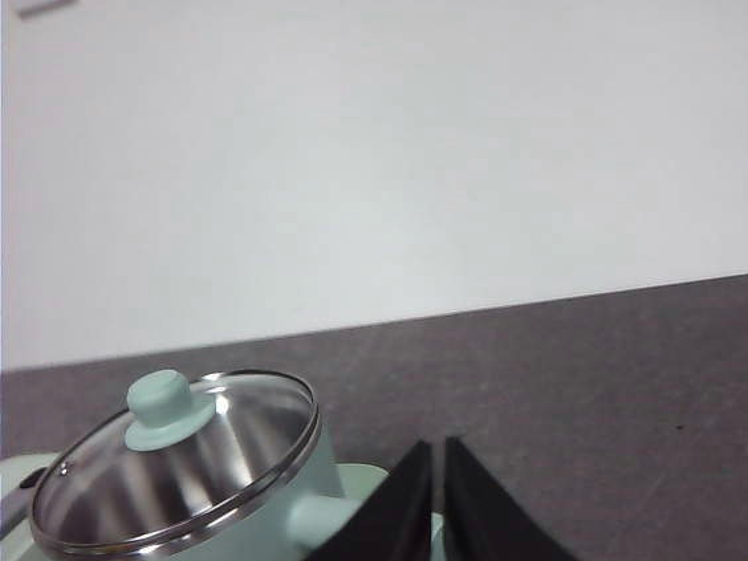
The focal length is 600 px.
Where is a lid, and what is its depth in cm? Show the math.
Pixel: (183, 463)
Opposite edges: (59, 560), (280, 374)
Span in the image = √((280 − 59)² + (560 − 374)²) = 289 px
Actual span ≈ 15.8 cm
Depth = focal length × actual span / span in the image = 600 × 15.8 / 289 = 32.8 cm
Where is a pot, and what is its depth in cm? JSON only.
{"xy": [190, 524], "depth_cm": 27.5}
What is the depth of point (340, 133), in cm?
73.9
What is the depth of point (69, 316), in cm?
93.1
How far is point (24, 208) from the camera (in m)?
0.865
